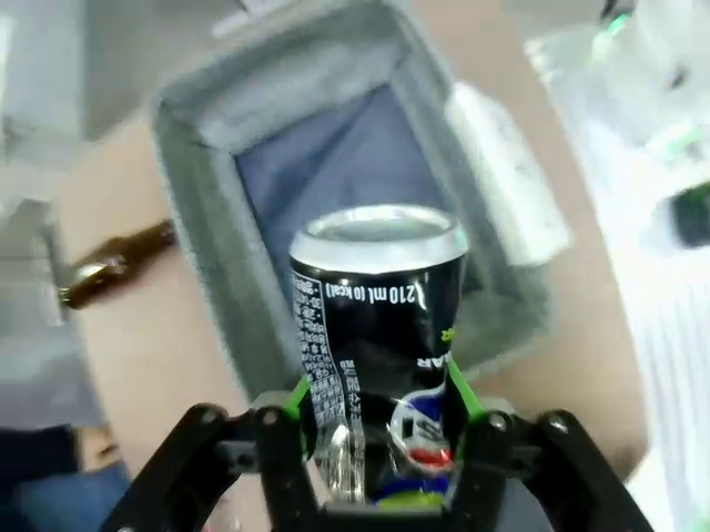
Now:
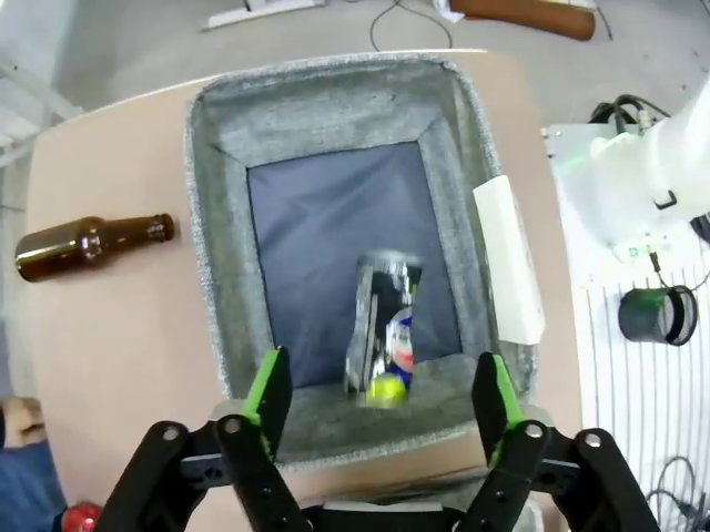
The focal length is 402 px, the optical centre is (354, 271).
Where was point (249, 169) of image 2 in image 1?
[236, 155]
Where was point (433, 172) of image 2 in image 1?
[411, 108]
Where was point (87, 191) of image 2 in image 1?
[109, 215]
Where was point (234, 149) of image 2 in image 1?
[215, 140]
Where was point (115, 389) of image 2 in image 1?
[168, 386]
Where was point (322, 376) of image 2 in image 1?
hidden
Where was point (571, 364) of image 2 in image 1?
[611, 280]
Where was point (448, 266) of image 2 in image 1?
[446, 198]
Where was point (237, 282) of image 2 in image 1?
[243, 262]
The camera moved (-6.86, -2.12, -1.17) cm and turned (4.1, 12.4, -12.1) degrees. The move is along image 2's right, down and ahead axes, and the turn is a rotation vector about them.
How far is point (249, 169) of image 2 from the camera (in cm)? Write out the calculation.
Same point in image 1: (236, 155)
Lens distortion: too large to triangulate
Estimated depth ≈ 36.0 cm
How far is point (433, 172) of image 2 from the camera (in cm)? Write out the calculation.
Same point in image 1: (411, 108)
Lens distortion: too large to triangulate
Estimated depth ≈ 35.9 cm
